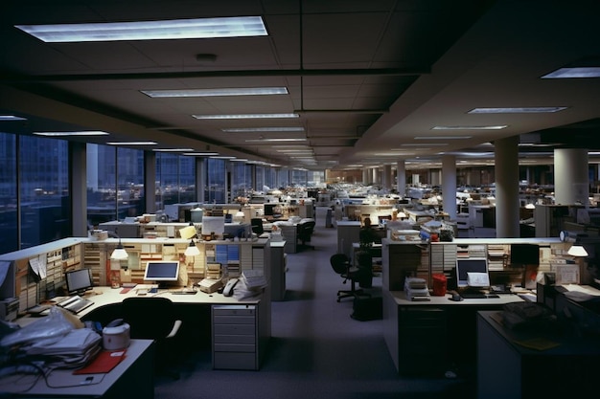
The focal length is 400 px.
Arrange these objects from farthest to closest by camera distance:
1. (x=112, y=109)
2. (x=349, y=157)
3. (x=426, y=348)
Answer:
(x=349, y=157) > (x=112, y=109) > (x=426, y=348)

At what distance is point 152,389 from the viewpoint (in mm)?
3139

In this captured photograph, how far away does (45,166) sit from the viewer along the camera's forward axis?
885cm

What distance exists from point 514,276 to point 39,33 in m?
5.67

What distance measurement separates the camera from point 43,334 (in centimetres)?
283

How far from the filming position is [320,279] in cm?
878

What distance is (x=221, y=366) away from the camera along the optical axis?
15.1 ft

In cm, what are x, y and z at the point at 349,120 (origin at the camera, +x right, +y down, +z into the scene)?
(101, -162, 816)

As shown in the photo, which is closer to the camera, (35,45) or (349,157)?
(35,45)

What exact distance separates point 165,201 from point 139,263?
485 inches

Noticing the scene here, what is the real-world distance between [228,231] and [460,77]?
372cm

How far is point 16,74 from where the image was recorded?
4453 millimetres

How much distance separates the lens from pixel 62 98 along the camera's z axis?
559 centimetres

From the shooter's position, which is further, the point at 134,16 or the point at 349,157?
the point at 349,157

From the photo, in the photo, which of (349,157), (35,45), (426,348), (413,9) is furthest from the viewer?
(349,157)

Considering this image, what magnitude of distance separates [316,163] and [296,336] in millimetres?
23012

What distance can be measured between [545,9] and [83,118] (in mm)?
5984

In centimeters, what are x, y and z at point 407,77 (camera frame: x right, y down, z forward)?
(135, -152, 501)

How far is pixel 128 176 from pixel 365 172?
4165 centimetres

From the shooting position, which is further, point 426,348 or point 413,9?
point 426,348

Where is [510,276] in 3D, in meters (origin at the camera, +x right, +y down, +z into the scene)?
(2.65, 0.97, 5.04)

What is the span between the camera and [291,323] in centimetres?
610

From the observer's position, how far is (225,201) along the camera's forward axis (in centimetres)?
2188
